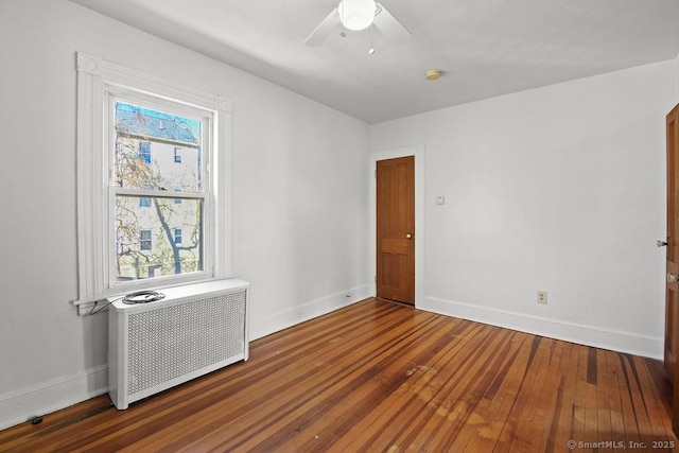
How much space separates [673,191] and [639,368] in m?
1.42

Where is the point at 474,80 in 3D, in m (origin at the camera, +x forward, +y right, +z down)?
(3.06, 1.33, -1.44)

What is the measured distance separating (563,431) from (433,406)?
2.36ft

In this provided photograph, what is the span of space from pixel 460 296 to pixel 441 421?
2.10m

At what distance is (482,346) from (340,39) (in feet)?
9.63

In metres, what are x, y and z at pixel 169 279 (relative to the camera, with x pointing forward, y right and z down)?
(2.52, -1.38, 0.43)

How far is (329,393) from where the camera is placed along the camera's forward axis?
7.08ft

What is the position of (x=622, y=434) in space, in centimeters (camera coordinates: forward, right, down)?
(176, 160, 118)

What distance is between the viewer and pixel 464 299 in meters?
3.73

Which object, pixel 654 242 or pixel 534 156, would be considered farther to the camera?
pixel 534 156

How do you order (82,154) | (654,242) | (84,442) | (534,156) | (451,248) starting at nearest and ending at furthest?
1. (84,442)
2. (82,154)
3. (654,242)
4. (534,156)
5. (451,248)

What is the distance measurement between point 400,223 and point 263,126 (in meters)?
2.21

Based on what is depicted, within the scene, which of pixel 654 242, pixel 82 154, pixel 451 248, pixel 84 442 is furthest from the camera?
pixel 451 248

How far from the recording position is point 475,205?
3641 millimetres

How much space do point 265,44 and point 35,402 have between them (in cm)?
285

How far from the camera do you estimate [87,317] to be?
6.83ft

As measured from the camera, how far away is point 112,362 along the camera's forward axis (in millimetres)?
2020

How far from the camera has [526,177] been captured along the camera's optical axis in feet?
10.8

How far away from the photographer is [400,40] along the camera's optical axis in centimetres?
189

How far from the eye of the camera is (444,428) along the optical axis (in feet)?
5.95

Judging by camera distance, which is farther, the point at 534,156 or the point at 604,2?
the point at 534,156

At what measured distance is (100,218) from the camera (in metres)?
2.12

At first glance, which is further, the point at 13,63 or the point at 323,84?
the point at 323,84
